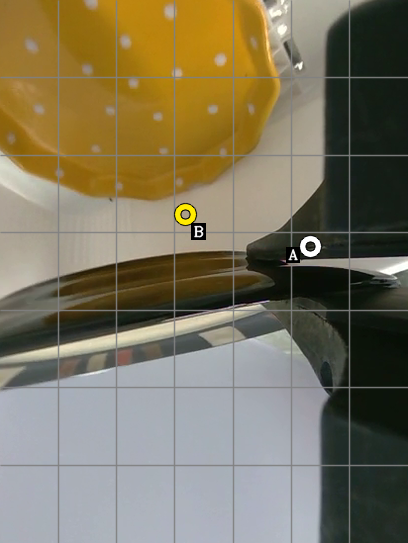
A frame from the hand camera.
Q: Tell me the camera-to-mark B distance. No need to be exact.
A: 37 cm
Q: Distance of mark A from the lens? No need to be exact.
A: 8 cm
